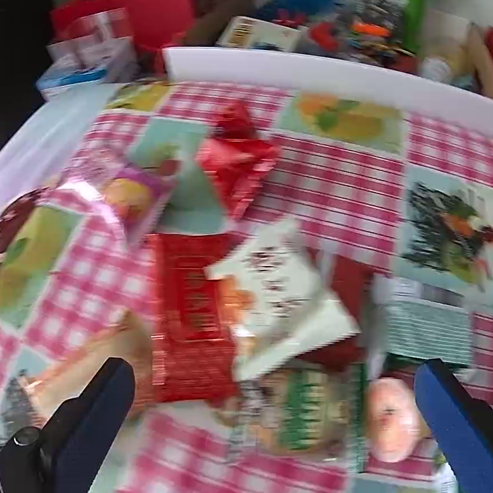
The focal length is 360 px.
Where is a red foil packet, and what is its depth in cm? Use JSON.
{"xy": [233, 156], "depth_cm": 23.7}
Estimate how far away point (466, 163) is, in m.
0.29
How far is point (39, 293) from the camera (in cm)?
24.3
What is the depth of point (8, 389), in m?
0.20
